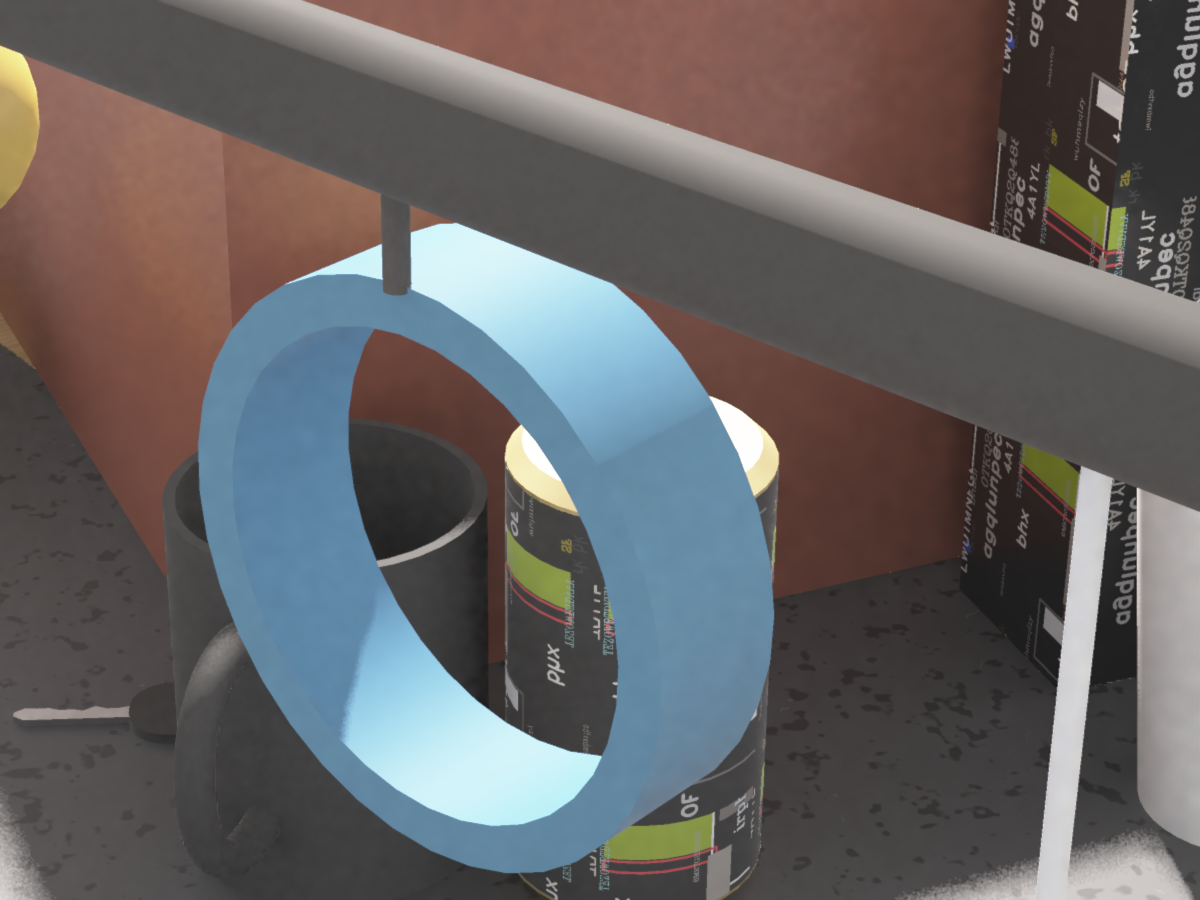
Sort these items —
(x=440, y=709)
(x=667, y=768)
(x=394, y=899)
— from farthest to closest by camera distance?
(x=394, y=899), (x=440, y=709), (x=667, y=768)

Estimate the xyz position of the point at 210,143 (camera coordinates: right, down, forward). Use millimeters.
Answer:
(-99, -78, 715)

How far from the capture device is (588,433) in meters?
0.364

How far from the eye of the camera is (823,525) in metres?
0.842

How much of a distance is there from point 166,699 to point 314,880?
104 mm

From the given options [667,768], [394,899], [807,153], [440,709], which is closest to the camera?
[667,768]

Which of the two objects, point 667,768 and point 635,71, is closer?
point 667,768

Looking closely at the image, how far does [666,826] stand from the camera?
2.258 ft

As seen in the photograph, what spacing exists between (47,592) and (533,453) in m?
0.237

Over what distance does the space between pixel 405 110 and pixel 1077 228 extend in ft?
1.406

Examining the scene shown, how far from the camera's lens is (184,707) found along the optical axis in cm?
65.3

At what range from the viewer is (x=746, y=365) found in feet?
2.638

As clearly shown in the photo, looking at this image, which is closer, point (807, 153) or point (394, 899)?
point (394, 899)

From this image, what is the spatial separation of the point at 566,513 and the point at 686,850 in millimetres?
98

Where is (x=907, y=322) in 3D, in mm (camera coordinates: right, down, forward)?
(33, -14, 304)

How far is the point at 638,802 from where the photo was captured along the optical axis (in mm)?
382

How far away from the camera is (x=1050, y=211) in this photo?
2.503 ft

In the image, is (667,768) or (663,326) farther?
(663,326)

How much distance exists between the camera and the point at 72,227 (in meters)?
0.882

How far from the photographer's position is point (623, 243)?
329 mm

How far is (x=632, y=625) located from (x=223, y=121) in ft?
0.285

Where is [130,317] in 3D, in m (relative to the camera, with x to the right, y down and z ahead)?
(-0.139, -0.039, 0.832)

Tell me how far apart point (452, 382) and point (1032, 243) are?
0.165 meters
